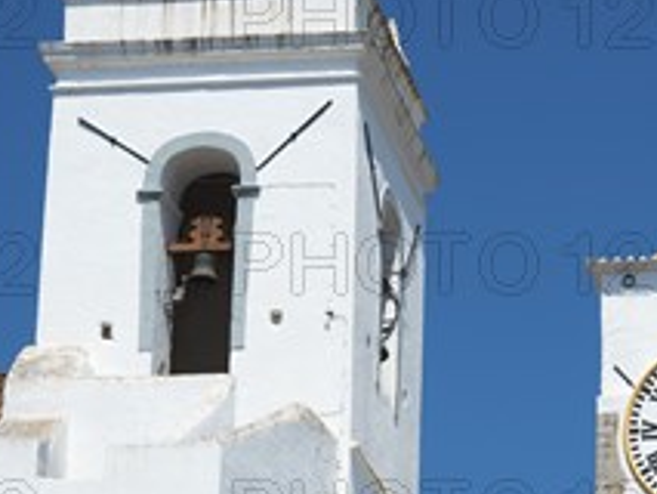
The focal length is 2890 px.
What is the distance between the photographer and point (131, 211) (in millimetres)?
35735

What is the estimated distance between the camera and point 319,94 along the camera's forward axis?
3584 centimetres

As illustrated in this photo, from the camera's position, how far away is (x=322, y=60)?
35.9 m

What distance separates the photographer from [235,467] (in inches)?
1239

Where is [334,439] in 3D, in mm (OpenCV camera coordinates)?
(71, 2282, 34272)

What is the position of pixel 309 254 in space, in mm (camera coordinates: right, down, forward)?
(-223, 94, 35153)

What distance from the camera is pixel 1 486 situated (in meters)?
30.8

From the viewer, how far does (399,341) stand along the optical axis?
37.2 m

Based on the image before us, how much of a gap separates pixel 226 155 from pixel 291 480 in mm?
4806

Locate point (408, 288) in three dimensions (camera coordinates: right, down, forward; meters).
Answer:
(1.05, 0.54, 37.90)

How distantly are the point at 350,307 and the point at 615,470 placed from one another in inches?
434

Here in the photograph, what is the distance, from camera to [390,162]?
37411 millimetres

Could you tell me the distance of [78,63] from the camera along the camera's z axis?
36.5 m

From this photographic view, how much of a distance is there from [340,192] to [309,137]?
80 centimetres

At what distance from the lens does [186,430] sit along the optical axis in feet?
110
